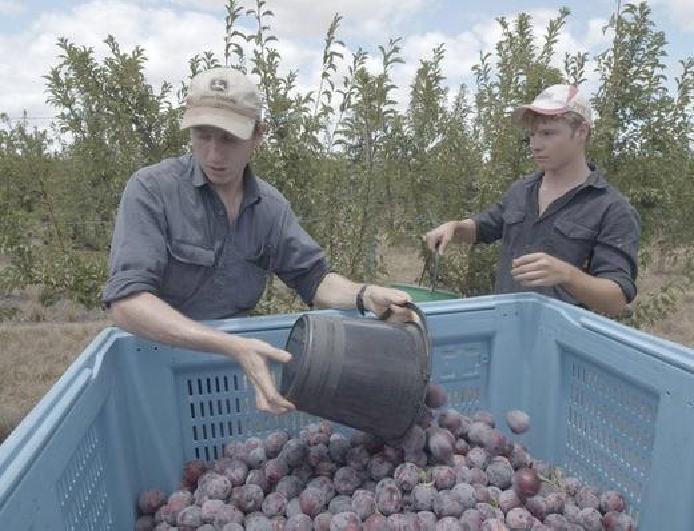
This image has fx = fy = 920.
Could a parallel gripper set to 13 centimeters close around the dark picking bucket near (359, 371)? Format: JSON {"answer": false}
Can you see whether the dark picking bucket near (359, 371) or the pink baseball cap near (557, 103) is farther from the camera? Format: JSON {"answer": "pink baseball cap"}
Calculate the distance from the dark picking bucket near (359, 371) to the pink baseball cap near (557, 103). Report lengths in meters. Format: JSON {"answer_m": 1.199}
